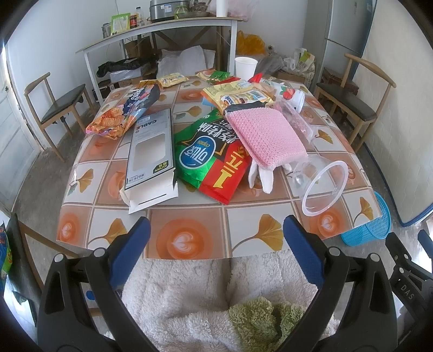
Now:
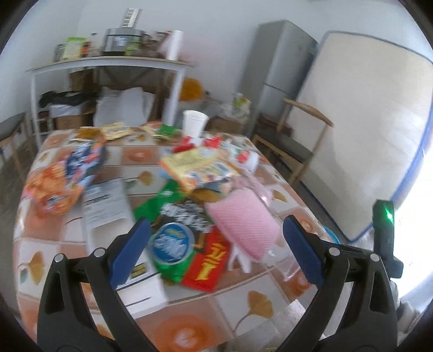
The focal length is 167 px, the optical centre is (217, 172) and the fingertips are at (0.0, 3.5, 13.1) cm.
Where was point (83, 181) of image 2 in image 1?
[135, 113]
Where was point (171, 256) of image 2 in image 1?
[195, 162]
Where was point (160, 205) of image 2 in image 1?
[199, 125]
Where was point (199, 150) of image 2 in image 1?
[238, 82]
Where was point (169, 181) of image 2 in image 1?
[212, 110]
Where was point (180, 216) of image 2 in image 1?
[211, 131]
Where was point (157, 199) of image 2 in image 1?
[197, 122]
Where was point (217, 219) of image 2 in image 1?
[233, 125]
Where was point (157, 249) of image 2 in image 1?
[185, 157]
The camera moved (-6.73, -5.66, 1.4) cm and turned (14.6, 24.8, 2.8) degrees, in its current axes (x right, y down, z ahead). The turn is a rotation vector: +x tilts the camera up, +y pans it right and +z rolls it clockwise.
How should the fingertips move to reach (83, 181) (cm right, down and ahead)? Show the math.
Same point in image 1: (135, 113)
Lens distortion: too large to triangulate
Depth ≈ 20.1 cm
Right of the camera ≈ -21.3 cm
Down from the camera ≈ 1.5 cm
From the fingertips = (right, down, depth) - fingertips = (-21.3, 1.5, 20.1) - (0.0, 3.5, 13.1) = (-21.3, -2.0, 7.0) cm
Between the fingers? no
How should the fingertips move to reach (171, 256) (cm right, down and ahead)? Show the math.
Same point in image 1: (195, 162)
Lens distortion: too large to triangulate
Depth ≈ 17.5 cm
Right of the camera ≈ -5.4 cm
Down from the camera ≈ 10.1 cm
From the fingertips = (right, down, depth) - fingertips = (-5.4, 10.1, 17.5) - (0.0, 3.5, 13.1) = (-5.4, 6.6, 4.4) cm
Between the fingers? no
